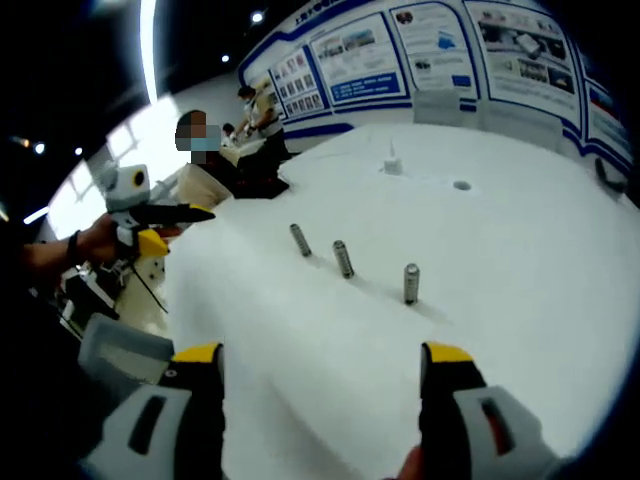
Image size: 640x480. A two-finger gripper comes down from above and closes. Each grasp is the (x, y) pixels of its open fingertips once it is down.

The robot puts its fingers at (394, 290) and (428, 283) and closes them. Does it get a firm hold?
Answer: Yes

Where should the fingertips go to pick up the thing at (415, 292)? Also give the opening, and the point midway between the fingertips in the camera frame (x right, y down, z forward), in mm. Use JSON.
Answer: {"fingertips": [[394, 286], [428, 286]], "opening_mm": 37, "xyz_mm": [92, 41, 204]}

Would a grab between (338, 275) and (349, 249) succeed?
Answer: Yes

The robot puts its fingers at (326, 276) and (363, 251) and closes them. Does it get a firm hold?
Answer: Yes

